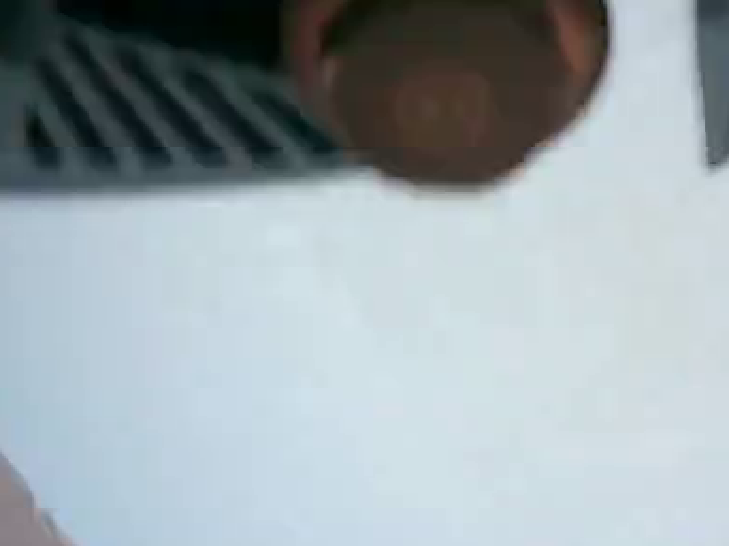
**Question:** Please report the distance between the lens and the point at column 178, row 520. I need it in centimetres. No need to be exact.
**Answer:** 22 cm

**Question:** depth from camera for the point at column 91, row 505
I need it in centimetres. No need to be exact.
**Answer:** 21 cm

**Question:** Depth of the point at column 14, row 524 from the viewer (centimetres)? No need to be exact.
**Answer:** 20 cm

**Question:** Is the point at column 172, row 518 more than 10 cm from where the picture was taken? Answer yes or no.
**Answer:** yes

